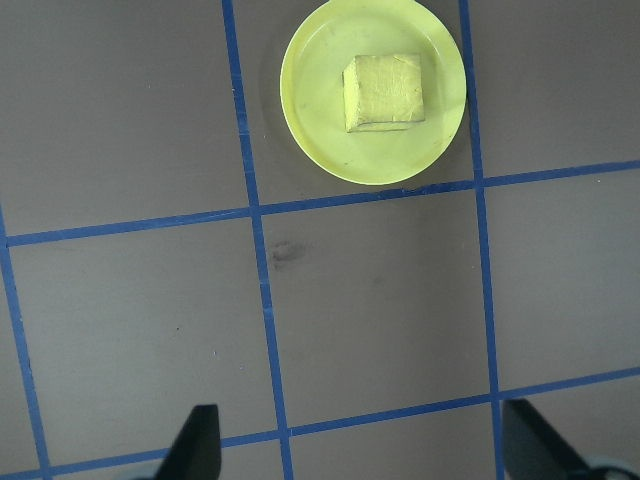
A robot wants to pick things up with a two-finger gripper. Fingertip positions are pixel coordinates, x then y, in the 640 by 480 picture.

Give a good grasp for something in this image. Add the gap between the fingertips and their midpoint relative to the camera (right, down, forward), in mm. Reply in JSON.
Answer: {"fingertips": [[375, 142], [385, 47]], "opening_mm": 88, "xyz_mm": [53, -136, 435]}

